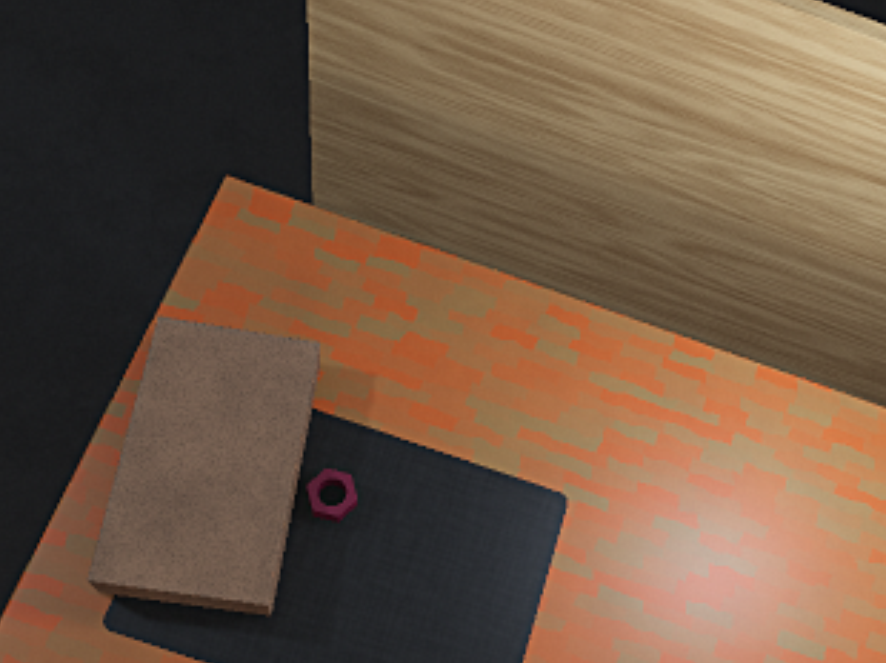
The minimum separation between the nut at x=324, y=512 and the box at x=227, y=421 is 10 mm.
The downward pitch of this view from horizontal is 64°.
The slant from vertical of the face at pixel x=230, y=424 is 90°.
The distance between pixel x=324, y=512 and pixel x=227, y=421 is 111 mm.
